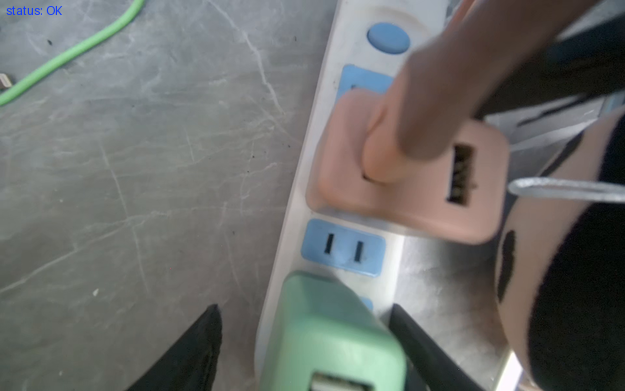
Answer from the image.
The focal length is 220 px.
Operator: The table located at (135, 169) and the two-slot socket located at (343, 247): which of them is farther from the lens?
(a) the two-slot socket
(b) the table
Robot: (b) the table
